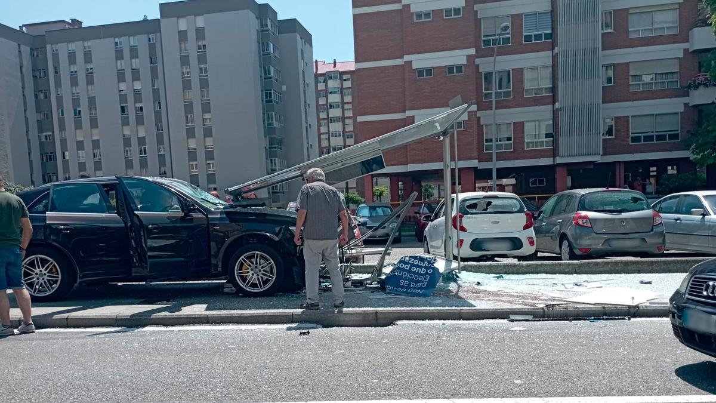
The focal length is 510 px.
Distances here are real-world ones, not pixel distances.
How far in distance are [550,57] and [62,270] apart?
31858 mm

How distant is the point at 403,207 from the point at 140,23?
51.9m

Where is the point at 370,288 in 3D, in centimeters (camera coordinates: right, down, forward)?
(19, 133, 779)

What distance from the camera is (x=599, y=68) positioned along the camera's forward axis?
31.5 meters

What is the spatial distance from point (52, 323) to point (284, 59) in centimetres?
5381

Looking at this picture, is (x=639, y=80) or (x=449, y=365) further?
(x=639, y=80)

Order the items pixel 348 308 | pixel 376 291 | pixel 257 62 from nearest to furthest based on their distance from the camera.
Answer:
pixel 348 308, pixel 376 291, pixel 257 62

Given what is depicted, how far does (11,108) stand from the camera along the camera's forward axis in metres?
52.1

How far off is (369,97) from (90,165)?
34057 mm

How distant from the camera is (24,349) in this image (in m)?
5.37

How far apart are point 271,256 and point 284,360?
251 centimetres

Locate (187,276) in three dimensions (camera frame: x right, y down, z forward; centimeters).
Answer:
(-244, 108, 724)

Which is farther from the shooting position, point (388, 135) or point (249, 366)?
point (388, 135)

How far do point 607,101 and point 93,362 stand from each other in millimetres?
33969

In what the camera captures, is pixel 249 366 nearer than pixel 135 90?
Yes

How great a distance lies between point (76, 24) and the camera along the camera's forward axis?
57.9 meters

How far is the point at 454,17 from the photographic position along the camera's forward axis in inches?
1249

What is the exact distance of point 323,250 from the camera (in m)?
6.42

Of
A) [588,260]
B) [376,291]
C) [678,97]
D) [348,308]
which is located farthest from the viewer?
[678,97]

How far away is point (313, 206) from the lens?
20.8ft

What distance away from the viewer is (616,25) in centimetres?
3158

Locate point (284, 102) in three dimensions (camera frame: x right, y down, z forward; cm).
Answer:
(-830, -1108, 5694)

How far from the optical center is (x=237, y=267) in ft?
23.6
